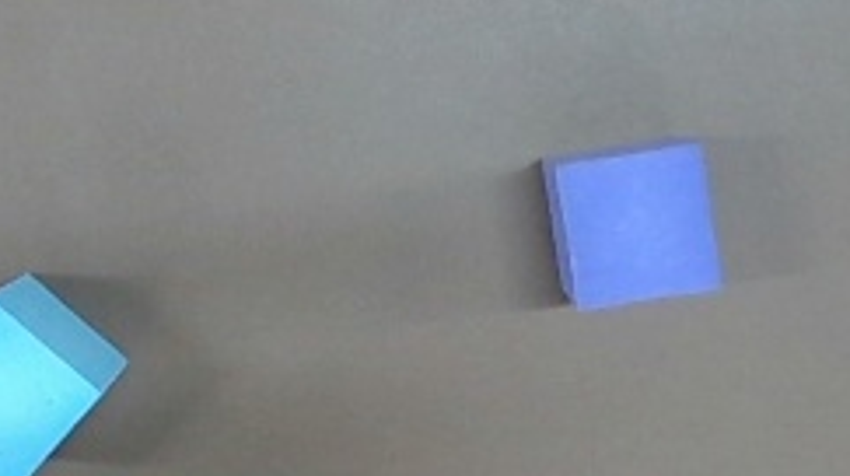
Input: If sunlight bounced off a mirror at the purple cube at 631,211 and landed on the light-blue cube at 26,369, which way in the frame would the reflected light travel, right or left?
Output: left
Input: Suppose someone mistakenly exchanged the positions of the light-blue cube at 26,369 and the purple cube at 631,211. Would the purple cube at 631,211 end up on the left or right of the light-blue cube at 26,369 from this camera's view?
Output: left
